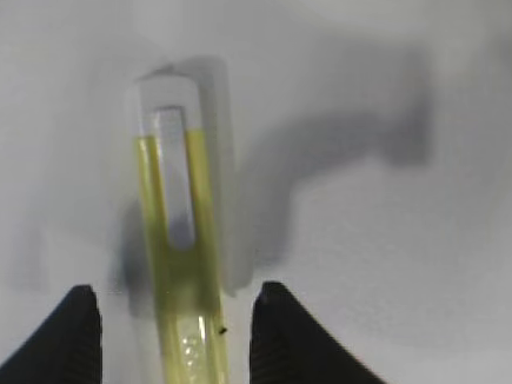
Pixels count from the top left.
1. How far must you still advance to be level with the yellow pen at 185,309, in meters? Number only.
0.012
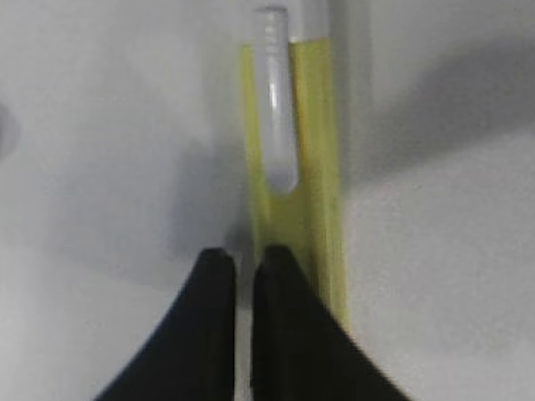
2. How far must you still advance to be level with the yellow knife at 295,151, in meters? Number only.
0.008
